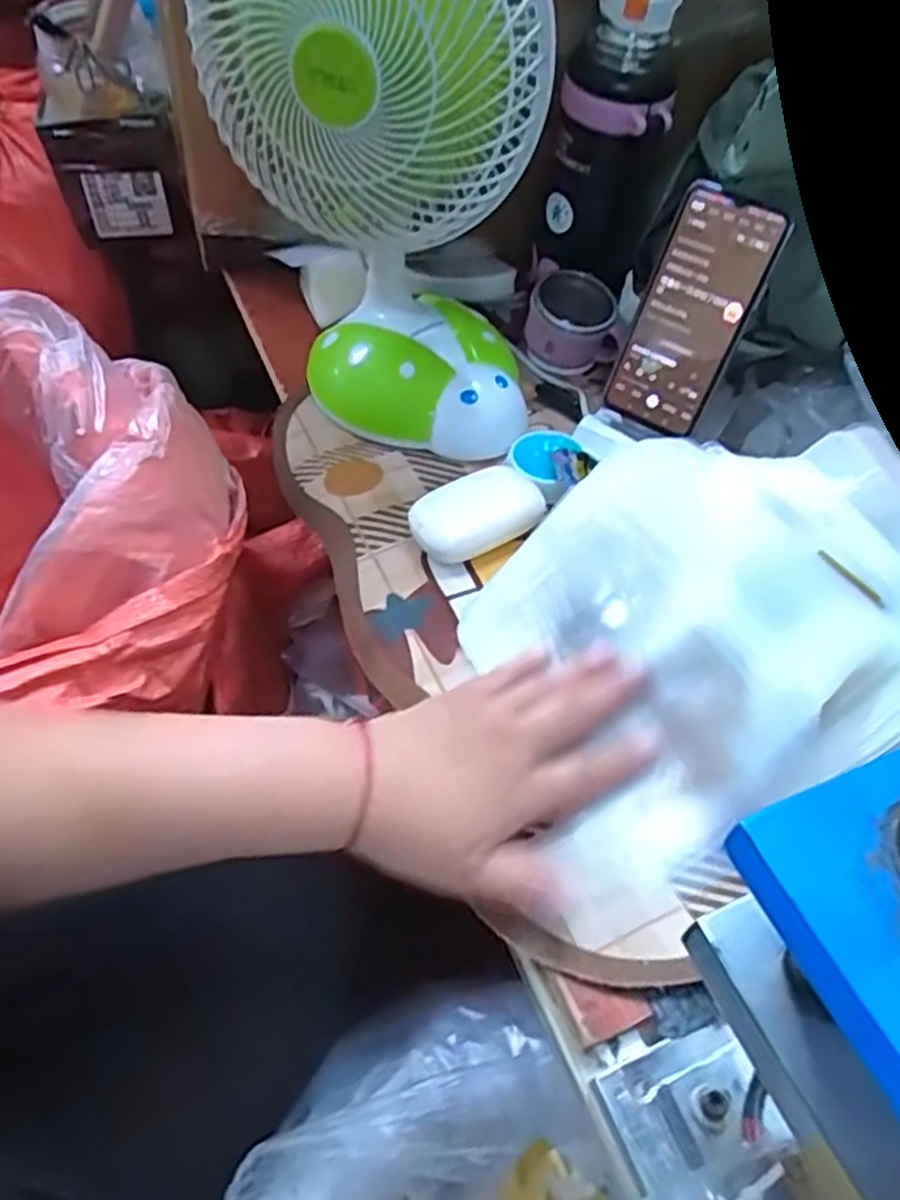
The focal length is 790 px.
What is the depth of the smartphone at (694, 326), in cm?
55.5
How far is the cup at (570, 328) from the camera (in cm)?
66.4
